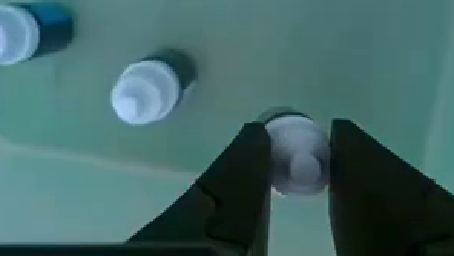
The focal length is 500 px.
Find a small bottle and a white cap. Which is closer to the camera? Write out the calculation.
Small bottle: at (11, 32), depth ≈ 14.2 cm
White cap: at (301, 141), depth ≈ 10.5 cm
Depths: 10.5 < 14.2
Closer to the camera: white cap
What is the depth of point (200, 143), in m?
0.181
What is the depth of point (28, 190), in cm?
18.8
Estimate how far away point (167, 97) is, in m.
0.141
